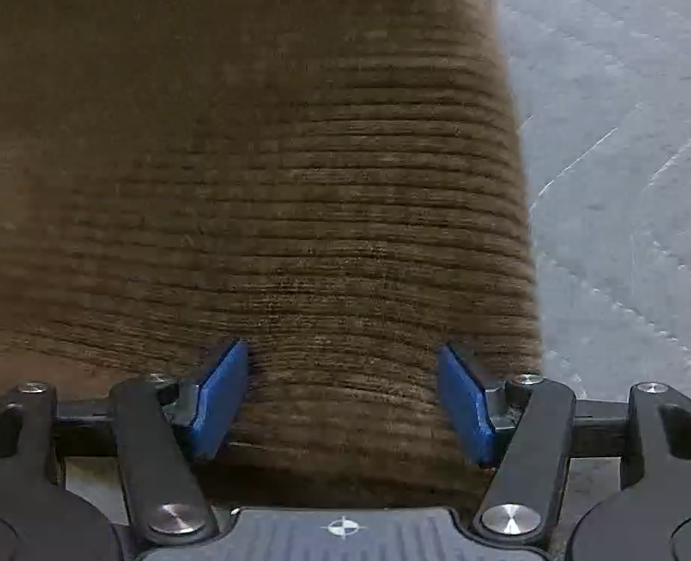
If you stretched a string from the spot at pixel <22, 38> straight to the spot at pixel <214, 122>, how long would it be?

92 millimeters

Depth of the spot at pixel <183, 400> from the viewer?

97 millimeters

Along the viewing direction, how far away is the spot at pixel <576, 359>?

229 millimeters

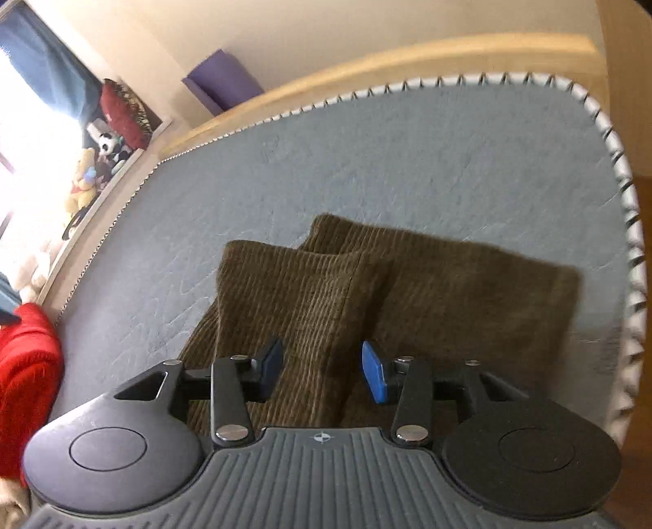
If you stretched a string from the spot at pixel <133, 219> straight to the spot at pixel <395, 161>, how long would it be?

991 millimeters

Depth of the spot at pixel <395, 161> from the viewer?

332 millimeters

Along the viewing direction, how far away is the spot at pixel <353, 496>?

42 millimeters

